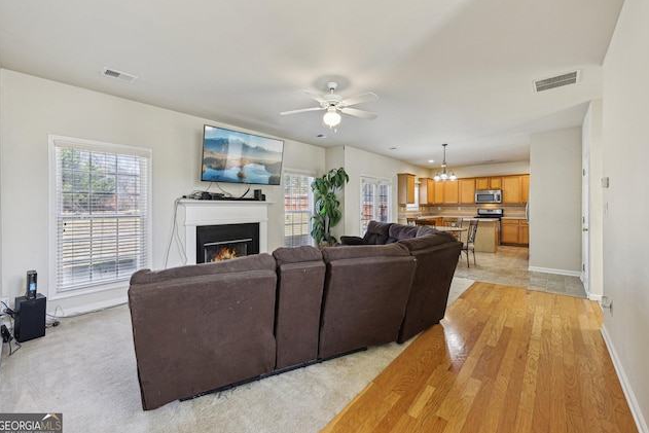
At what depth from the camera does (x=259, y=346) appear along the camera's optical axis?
1973 millimetres

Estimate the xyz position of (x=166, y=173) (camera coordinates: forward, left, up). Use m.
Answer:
(4.08, 2.20, 0.60)

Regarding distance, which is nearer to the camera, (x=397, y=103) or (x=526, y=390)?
(x=526, y=390)

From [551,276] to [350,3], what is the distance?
5438 millimetres

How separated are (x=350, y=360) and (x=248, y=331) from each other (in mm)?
920

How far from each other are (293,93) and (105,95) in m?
2.26

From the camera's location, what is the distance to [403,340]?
2623 mm

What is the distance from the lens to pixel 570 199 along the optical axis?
16.4 feet

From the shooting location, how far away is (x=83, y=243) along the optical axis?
11.2 ft

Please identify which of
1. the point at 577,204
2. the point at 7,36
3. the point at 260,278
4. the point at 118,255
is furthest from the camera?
the point at 577,204

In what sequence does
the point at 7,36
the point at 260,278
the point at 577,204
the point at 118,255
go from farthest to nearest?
the point at 577,204
the point at 118,255
the point at 7,36
the point at 260,278

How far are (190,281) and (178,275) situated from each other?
8cm

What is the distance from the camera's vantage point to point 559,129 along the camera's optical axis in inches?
198

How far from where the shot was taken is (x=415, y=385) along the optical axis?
2.00 meters

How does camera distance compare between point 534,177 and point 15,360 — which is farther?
point 534,177

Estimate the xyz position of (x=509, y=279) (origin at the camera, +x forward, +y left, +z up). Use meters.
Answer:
(4.86, -3.08, -1.04)

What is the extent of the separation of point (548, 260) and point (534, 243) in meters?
0.37

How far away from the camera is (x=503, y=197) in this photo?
899cm

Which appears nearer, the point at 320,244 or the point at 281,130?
the point at 281,130

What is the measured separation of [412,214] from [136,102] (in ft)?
26.3

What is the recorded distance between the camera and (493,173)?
9.30 meters

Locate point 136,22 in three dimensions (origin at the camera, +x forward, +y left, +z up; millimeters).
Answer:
(2169, 1392, 1438)

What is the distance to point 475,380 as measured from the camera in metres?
2.07
